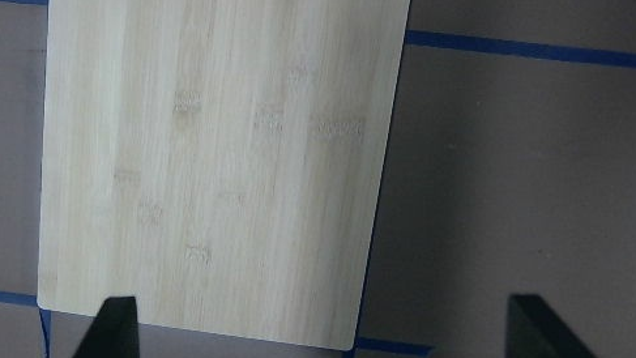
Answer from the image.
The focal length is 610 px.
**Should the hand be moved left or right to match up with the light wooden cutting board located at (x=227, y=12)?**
left

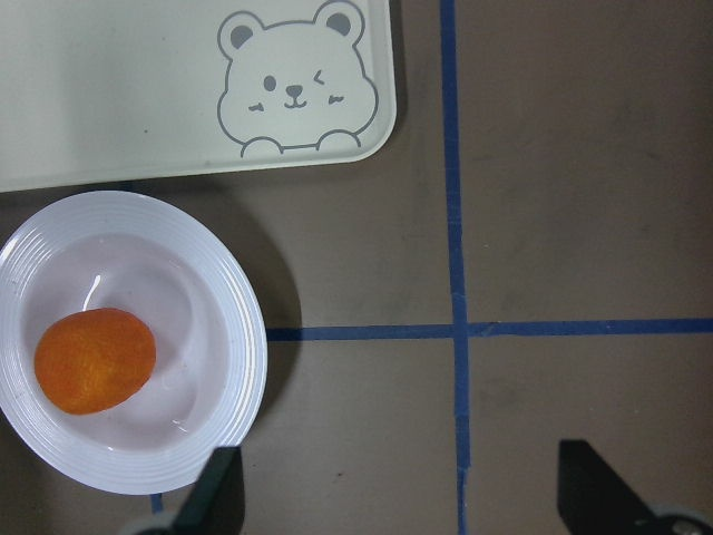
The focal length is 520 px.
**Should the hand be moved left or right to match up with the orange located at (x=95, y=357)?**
left

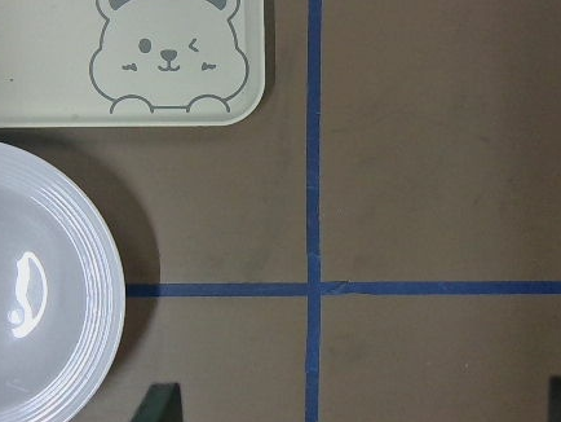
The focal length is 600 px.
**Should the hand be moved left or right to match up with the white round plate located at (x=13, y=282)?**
left

